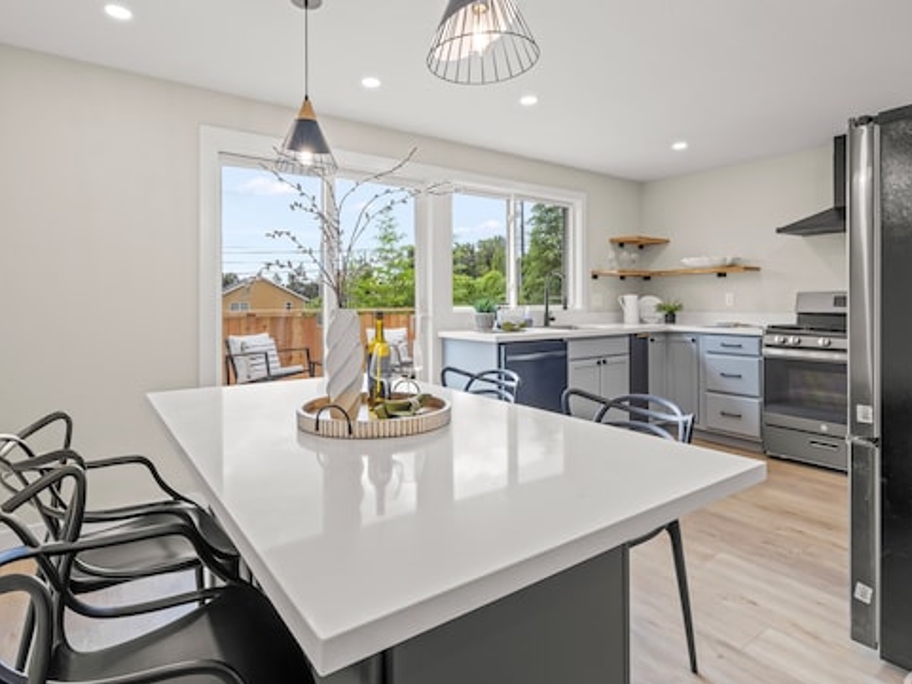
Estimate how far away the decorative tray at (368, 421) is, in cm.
135.4
